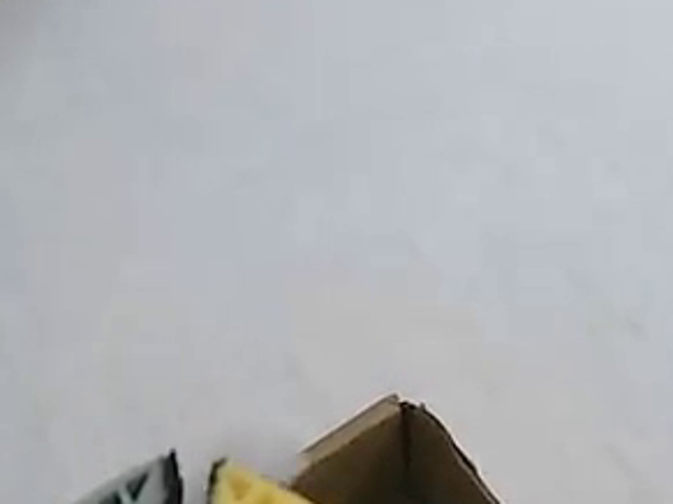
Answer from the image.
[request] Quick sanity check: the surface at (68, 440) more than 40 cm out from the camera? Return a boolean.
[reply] false
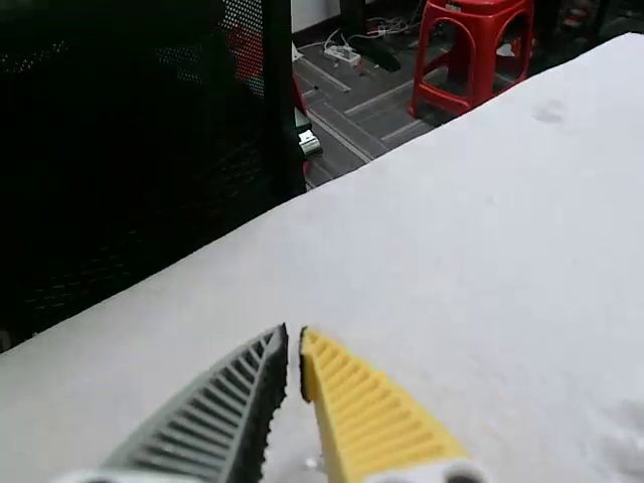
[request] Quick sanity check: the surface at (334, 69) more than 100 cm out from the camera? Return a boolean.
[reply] true
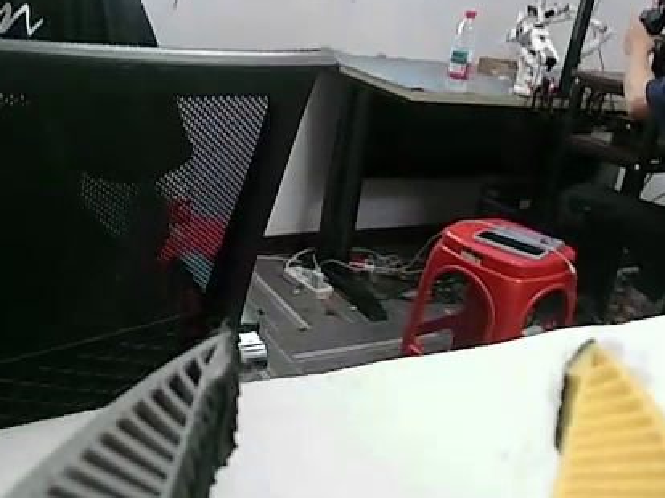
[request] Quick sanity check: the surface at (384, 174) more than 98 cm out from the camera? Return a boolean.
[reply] true
